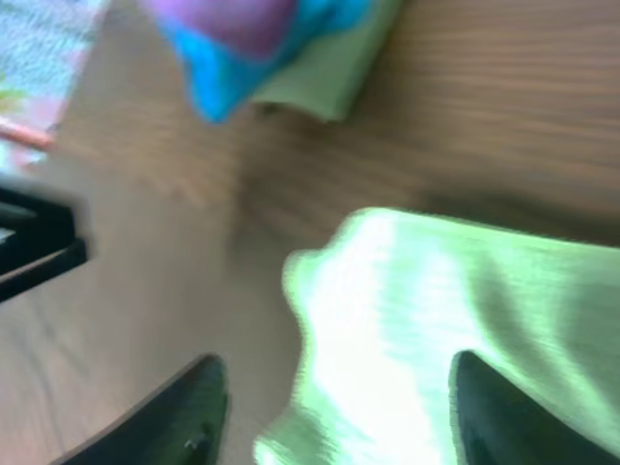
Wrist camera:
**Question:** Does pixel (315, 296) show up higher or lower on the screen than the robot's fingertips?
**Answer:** Higher.

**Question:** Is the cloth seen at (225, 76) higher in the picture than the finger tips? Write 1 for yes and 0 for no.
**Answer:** 1.

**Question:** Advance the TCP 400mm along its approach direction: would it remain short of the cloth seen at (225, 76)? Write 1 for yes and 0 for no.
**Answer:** 0

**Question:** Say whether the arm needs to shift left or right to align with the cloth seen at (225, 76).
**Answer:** Left.

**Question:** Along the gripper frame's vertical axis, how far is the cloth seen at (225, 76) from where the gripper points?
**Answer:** Up by 51mm.

